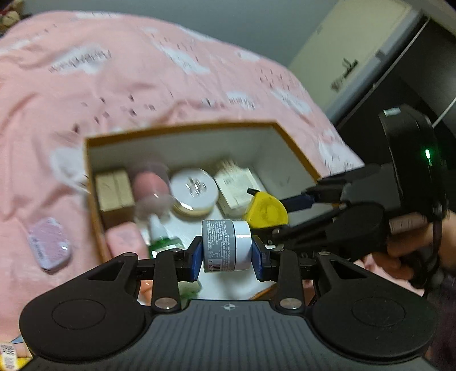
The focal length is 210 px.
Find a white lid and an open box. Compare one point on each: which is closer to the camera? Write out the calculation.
White lid: pixel (194, 187), depth ~ 31.8 cm
Open box: pixel (182, 128), depth ~ 26.6 cm
Compare the depths: 26.6 < 31.8
Closer: open box
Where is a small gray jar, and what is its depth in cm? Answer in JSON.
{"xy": [227, 246], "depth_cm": 13.4}
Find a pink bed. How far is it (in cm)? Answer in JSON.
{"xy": [114, 71], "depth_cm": 39.4}
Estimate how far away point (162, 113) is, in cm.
34.5
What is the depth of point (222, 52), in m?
0.940
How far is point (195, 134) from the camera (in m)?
0.285
